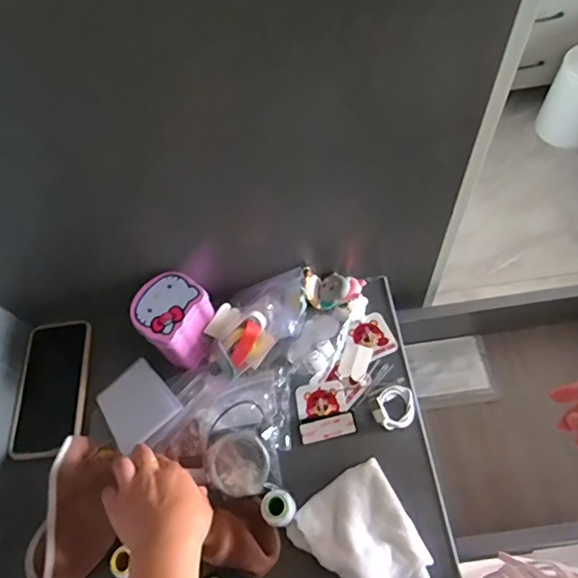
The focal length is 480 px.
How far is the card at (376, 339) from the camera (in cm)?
59.3
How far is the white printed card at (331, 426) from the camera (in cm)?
54.3
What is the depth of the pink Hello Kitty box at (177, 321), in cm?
57.0
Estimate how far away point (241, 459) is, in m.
0.499
